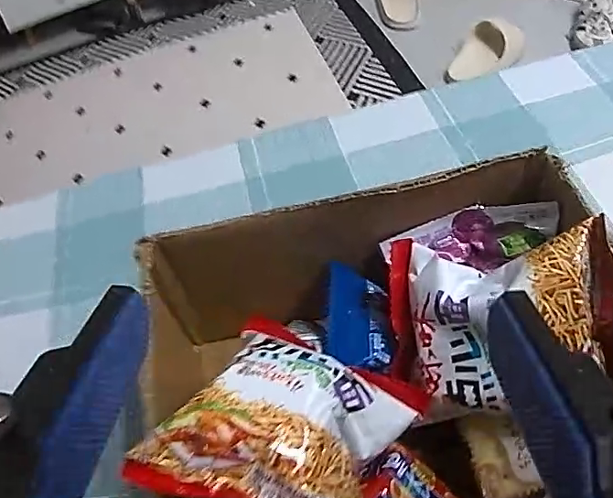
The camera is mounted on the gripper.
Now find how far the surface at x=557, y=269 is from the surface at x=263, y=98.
roughly 1.22 m
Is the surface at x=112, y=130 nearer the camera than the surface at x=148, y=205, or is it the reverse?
the surface at x=148, y=205
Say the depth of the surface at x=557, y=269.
roughly 0.24 m
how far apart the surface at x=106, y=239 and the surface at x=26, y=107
roughly 1.31 m
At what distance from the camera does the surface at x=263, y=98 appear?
roughly 1.37 m
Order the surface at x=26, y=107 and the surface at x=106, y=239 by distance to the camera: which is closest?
the surface at x=106, y=239
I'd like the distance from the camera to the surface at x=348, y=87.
roughly 1.36 m
